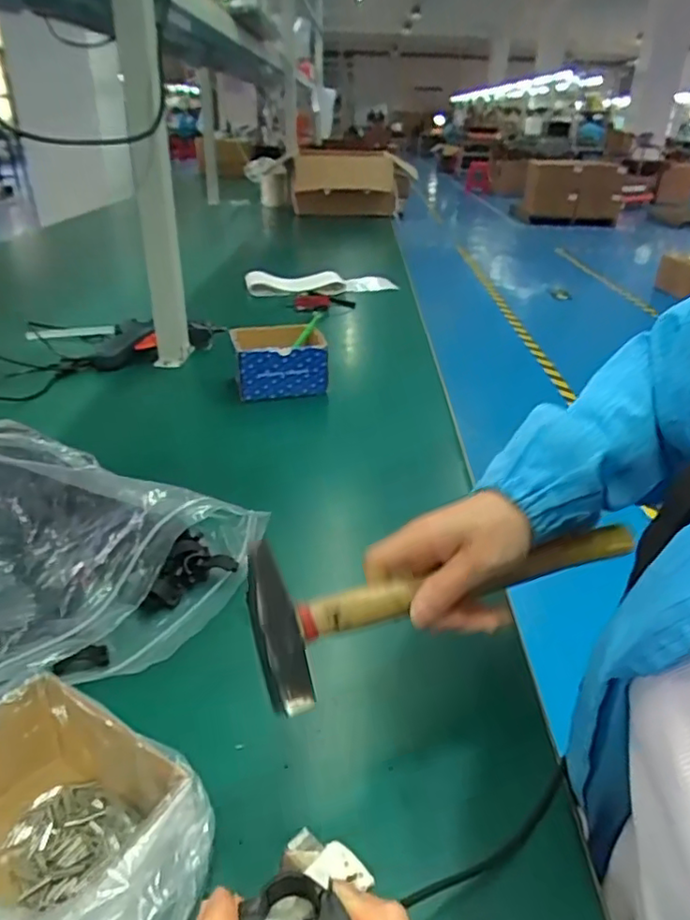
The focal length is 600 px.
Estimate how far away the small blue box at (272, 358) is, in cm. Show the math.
Edges: (235, 361), (327, 361)
True span ~ 13.2 cm
Span in the image = 327 - 235 = 92 px
Depth = focal length * true span / span in the image = 600 * 13.2 / 92 = 86.1 cm
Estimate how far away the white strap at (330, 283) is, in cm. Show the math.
Edges: (244, 283), (396, 284)
True span ~ 34.6 cm
Span in the image = sqrt((396 - 244)**2 + (284 - 283)**2) = 152 px
Depth = focal length * true span / span in the image = 600 * 34.6 / 152 = 136.6 cm
